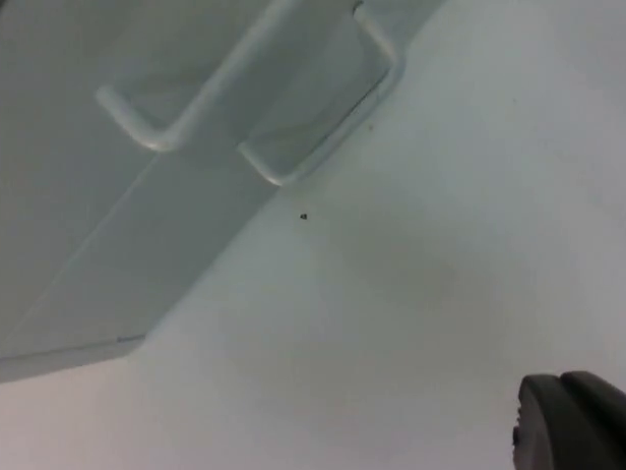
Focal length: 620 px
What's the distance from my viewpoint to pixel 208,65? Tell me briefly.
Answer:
Somewhere near 0.198m.
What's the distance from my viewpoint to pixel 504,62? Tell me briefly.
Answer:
Somewhere near 0.267m.
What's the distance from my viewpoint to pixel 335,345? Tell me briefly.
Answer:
Somewhere near 0.290m.
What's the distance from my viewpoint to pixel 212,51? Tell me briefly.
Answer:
Somewhere near 0.195m.
